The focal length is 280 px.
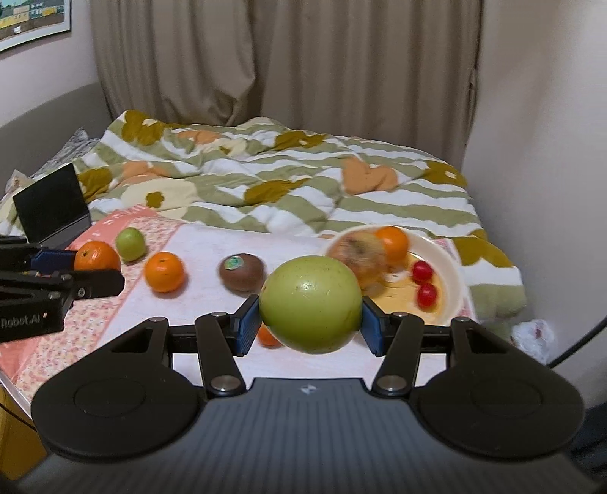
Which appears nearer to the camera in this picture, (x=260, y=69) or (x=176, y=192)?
(x=176, y=192)

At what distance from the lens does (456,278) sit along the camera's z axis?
0.345m

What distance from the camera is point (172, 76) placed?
1.218 metres

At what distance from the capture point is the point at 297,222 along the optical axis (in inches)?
28.95

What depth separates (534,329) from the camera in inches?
21.93

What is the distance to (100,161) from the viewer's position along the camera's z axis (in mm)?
964

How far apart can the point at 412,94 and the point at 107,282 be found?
1490mm

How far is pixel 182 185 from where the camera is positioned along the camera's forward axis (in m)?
0.853

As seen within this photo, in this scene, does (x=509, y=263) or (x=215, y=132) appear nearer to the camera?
(x=509, y=263)

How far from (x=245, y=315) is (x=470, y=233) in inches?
30.41

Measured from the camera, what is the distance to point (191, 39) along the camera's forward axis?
1.092 meters

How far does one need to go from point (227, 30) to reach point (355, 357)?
1.408 metres

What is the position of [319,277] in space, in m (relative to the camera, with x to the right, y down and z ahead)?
(0.005, 0.019, 0.120)

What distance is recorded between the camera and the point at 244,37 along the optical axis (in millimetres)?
1078

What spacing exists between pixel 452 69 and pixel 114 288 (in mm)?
1517

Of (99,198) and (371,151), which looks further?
(371,151)

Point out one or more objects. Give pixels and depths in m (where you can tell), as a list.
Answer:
- small orange fruit [268,336]
- big green apple [311,309]: 0.114 m
- striped blanket [288,190]: 0.852 m
- kiwi [242,272]: 0.340 m
- bowl [453,283]: 0.346 m

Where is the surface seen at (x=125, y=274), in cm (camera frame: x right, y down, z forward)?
(-27.8, 6.3, 36.5)
